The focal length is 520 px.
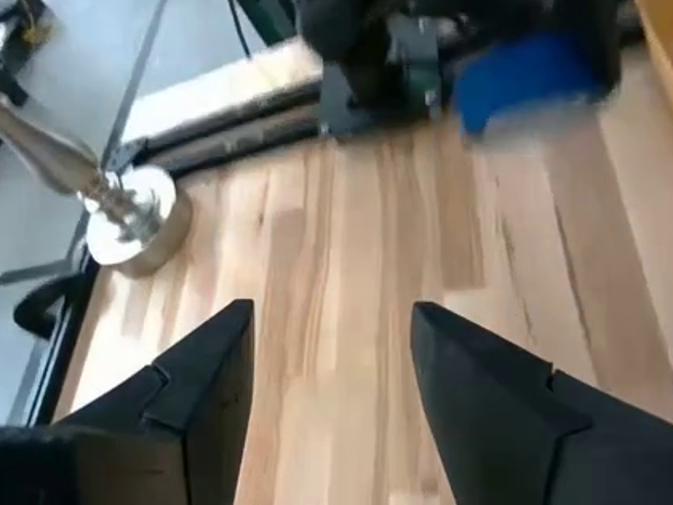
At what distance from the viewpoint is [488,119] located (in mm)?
224

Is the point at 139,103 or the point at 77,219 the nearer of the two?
the point at 139,103

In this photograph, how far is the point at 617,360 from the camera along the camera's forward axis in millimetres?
347

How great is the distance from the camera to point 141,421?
0.06m

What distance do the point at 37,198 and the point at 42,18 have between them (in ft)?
4.80

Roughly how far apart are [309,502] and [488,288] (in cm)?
20.8

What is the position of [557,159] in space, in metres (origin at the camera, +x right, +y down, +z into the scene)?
(0.178, -0.076, 0.435)

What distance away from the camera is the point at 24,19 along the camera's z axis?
2708 millimetres

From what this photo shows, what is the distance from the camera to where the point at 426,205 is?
0.47m

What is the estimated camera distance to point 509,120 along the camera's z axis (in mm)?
222

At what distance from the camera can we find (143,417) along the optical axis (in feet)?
0.20

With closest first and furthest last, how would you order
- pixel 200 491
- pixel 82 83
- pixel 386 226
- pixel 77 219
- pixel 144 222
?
pixel 200 491
pixel 386 226
pixel 144 222
pixel 77 219
pixel 82 83

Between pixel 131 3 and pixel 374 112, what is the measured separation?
8.094 feet

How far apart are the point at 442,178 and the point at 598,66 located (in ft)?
0.86

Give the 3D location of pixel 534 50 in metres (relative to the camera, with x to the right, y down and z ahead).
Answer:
(0.080, -0.082, 0.216)

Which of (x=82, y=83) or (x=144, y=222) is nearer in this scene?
(x=144, y=222)

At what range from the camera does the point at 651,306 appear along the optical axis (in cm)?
35.5

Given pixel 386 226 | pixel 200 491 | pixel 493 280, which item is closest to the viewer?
pixel 200 491

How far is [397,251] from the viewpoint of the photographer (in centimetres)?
45.6

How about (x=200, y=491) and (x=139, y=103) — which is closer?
(x=200, y=491)

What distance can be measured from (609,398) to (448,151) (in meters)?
0.43

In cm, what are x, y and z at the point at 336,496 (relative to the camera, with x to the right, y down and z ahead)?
(-0.1, 17.5, 37.6)

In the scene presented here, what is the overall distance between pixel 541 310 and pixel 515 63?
0.21m
